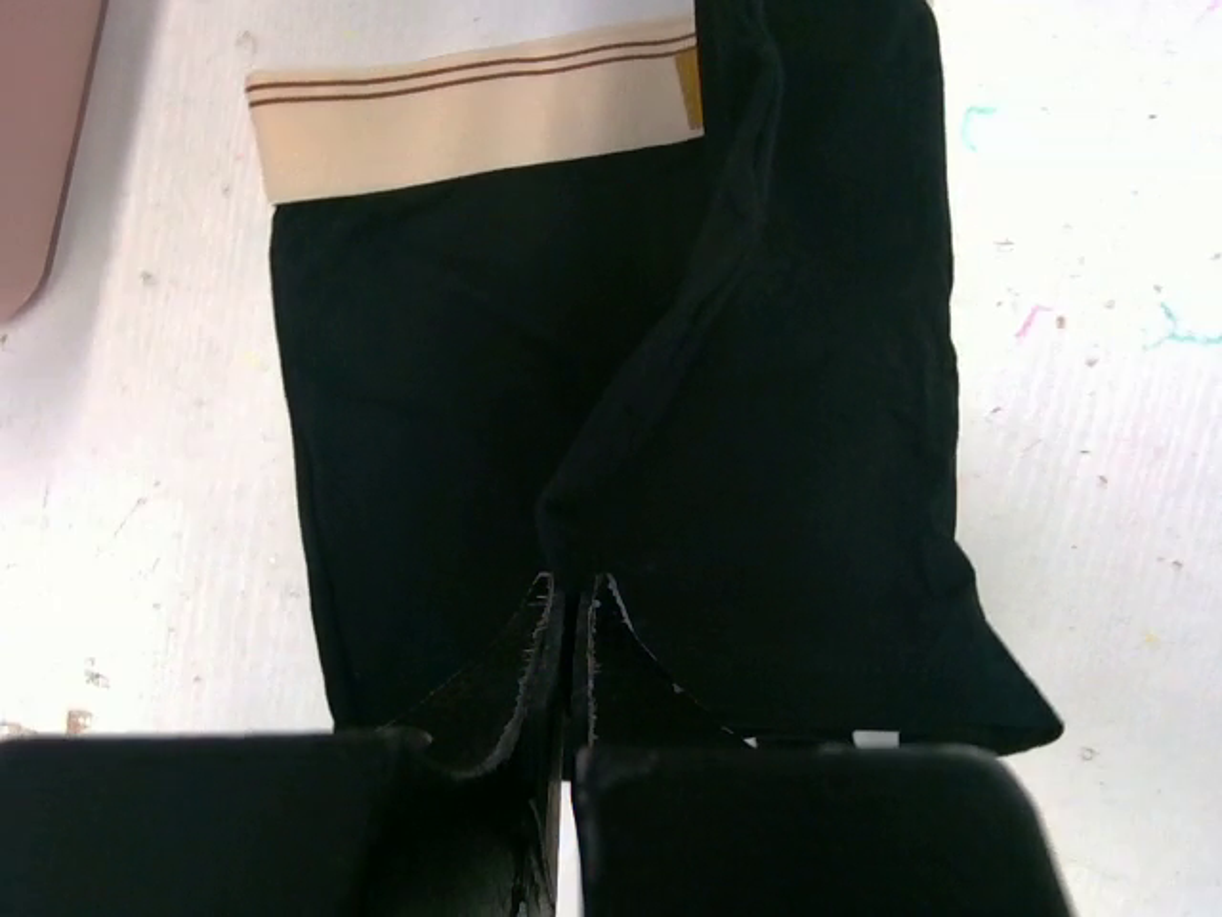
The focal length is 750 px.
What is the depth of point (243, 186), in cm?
21.6
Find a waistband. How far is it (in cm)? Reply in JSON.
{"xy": [604, 90], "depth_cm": 21.6}
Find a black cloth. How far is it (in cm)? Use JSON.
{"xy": [659, 367], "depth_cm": 21.9}
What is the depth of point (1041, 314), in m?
0.225
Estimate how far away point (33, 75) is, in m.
0.190
